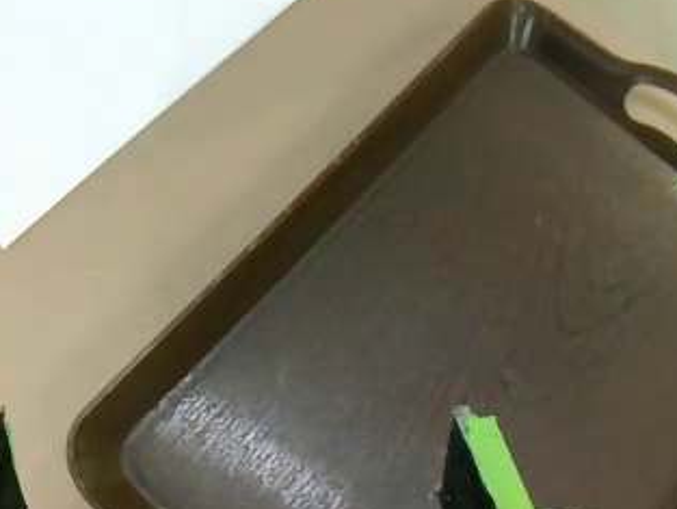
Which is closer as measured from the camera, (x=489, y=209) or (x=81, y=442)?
(x=81, y=442)

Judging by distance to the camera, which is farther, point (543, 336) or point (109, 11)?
point (109, 11)

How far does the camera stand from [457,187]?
448 millimetres

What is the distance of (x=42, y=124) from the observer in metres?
0.459

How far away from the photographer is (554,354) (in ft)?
1.367

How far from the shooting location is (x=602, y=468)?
396 mm

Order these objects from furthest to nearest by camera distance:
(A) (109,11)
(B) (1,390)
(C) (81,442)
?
(A) (109,11) > (B) (1,390) > (C) (81,442)

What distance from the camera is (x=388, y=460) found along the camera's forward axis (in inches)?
15.55

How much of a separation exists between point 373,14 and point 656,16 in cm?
134.7

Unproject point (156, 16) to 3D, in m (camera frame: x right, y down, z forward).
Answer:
(-0.118, -0.157, 0.488)

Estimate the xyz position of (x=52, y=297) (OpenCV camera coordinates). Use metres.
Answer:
(-0.161, 0.026, 0.422)

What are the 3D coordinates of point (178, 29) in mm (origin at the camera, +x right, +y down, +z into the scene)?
(-102, -146, 485)

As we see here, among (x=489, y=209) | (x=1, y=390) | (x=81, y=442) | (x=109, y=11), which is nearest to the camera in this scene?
(x=81, y=442)

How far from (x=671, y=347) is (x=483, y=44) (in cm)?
21.3

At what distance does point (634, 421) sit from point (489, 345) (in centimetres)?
9.4

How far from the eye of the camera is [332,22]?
49.1 centimetres

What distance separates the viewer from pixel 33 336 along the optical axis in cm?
41.4

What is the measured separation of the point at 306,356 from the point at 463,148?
0.505 ft

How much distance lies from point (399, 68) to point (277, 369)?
20.3cm

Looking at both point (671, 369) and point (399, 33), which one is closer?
point (671, 369)

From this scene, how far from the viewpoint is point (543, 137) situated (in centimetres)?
46.1

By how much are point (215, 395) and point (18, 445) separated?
0.113 m

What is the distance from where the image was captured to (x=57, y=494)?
15.20 inches
